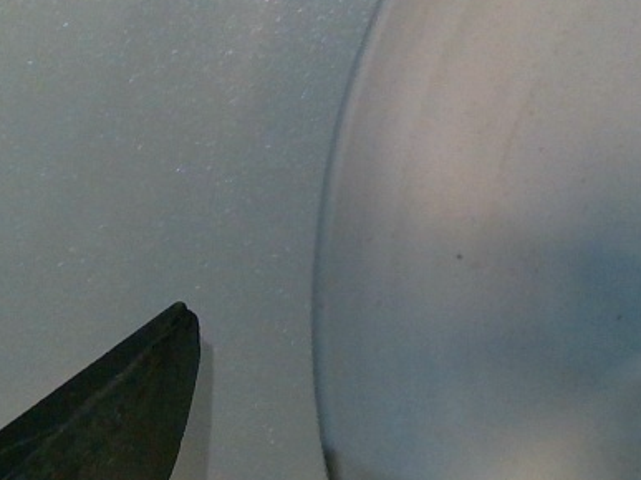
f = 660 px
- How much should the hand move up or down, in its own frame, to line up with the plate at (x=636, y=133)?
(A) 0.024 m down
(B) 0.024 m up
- (B)
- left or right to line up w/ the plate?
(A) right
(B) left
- (A)
